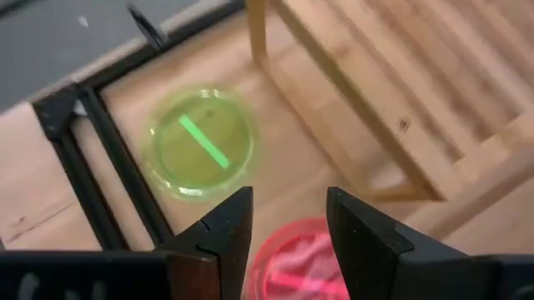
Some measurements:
<question>In this image, is the neon green plate at (198, 151) narrower than 25 cm?</question>
<answer>Yes.</answer>
<question>If I'm looking through this camera, how far away is the neon green plate at (198, 151)?</question>
<answer>Around 36.6 cm.</answer>
